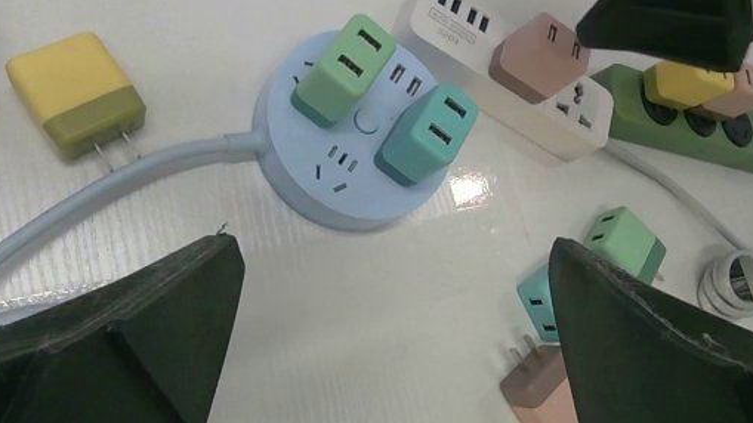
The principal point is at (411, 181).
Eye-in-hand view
Q: Please determine the vector pointing from the gripper's fingertips to the white power strip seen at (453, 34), with components in mm along the camera axes (x right, y down, z forward).
A: (30, -104, 199)
Q: With x right, y down, z forward as the camera axes, give the position of the teal plug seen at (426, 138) relative to the gripper's fingertips in mm.
A: (11, -36, 119)
